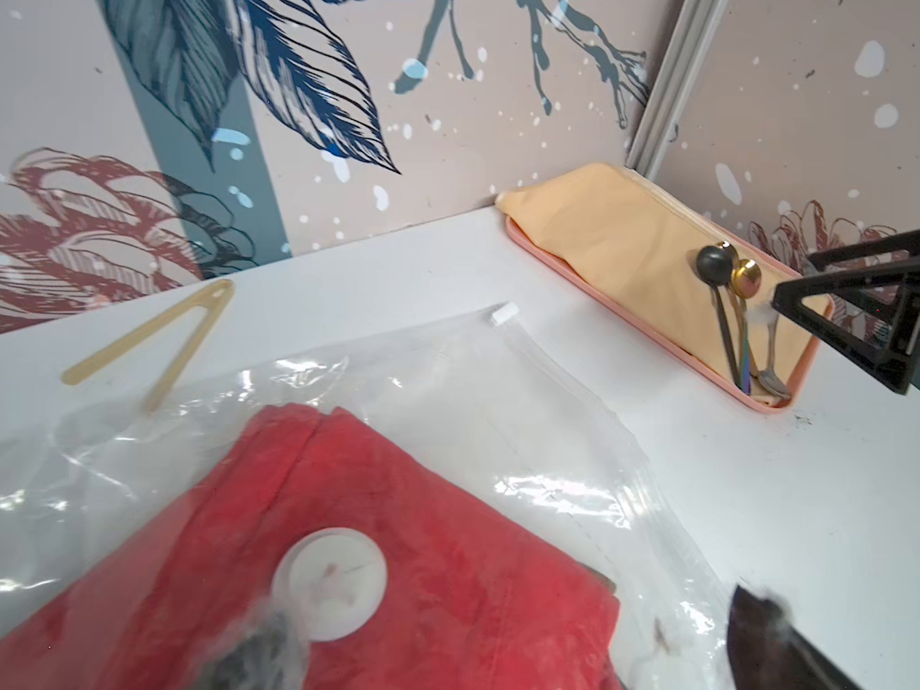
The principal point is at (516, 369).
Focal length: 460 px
How far is the zip slider from the closed-fingertip point along each camera axis (x right, y down, z forward)? Report x, y, z in centimeters, measured from the fingertips.
Answer:
(-1.1, -9.9, 37.1)
Give the vector from the gripper fingertips to the white valve disc in centimeters, in the camera frame with x right, y down, z forward.
Answer:
(-9.3, 5.1, 13.4)
